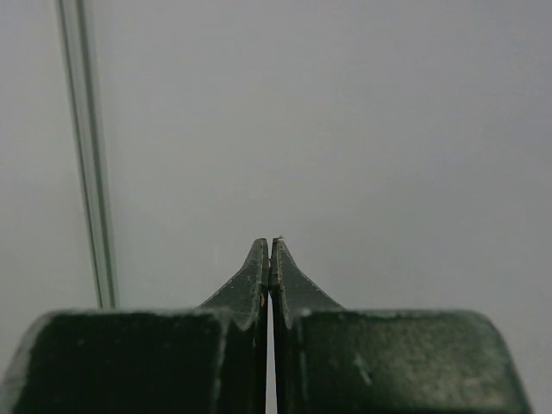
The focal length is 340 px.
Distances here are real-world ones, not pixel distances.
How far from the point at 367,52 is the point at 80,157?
1.404 feet

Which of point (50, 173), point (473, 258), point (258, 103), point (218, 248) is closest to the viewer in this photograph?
point (473, 258)

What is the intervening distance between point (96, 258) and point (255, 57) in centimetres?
45.8

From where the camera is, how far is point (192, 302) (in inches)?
18.93

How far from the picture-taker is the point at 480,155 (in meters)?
0.22

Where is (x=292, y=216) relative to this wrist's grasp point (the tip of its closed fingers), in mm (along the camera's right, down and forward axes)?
(20, -10, 176)

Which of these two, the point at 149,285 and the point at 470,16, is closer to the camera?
the point at 470,16

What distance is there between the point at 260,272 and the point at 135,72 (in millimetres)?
381

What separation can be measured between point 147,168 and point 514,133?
39.7 cm

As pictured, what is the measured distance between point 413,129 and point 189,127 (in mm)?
240

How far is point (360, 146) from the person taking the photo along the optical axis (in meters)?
0.27

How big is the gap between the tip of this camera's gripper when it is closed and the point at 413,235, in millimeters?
156

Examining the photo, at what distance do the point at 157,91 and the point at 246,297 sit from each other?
0.36 metres

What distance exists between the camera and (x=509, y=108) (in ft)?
0.68

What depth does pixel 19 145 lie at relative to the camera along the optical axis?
424mm

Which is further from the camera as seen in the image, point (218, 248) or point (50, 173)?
point (50, 173)

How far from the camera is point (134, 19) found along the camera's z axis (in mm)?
375

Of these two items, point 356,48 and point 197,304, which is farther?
point 197,304

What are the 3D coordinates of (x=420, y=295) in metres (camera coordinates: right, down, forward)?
(0.118, 0.071, 0.270)

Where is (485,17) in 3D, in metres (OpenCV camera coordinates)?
(0.129, -0.116, 0.204)

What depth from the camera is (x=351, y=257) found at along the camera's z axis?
11.80 inches

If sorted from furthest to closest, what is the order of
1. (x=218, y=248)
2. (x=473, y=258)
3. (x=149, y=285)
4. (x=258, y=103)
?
(x=149, y=285), (x=218, y=248), (x=258, y=103), (x=473, y=258)

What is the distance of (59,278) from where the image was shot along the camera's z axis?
0.55 m

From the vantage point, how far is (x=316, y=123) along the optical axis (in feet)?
0.93

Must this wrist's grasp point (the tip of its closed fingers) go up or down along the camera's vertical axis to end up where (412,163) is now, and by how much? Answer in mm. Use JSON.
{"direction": "up", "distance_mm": 51}

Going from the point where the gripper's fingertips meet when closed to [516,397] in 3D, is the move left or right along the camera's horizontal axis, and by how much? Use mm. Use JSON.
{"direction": "right", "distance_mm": 24}

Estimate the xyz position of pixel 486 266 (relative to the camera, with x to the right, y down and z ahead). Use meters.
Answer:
(0.149, 0.042, 0.235)
